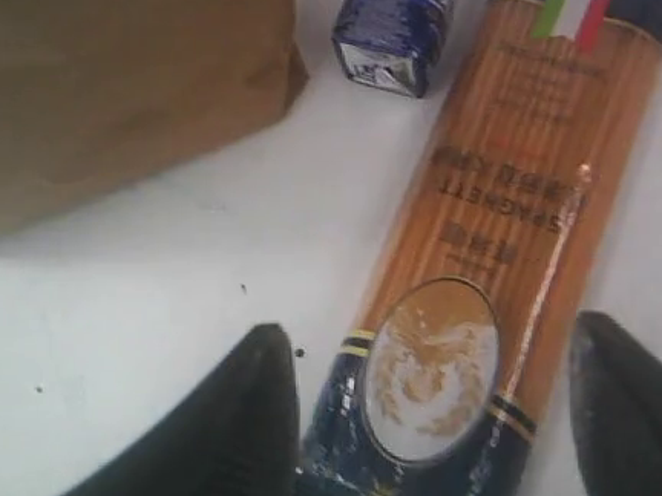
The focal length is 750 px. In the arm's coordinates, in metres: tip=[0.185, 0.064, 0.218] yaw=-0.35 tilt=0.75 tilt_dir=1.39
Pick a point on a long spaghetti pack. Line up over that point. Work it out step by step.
Long spaghetti pack: at (435, 394)
Going straight down, the gripper lands at: (479, 443)
Offset right in the picture ≈ -0.017 m
Offset up in the picture ≈ 0.018 m
Picture right, in the arm's axes = (cos(yaw), sin(yaw)) = (cos(-0.35), sin(-0.35)) = (0.939, -0.343)
Picture up, in the arm's axes = (-sin(yaw), cos(yaw)) = (0.343, 0.939)
Move = offset right × picture right + offset up × picture up = -0.017 × (0.939, -0.343) + 0.018 × (0.343, 0.939) = (-0.010, 0.023) m
New position = tip + move = (0.185, 0.064) + (-0.010, 0.023) = (0.175, 0.087) m
Length of the move = √((-0.010)² + 0.023²) = 0.025 m
Lined up to begin with (within 0.02 m)? 0.025 ≥ 0.02, so no
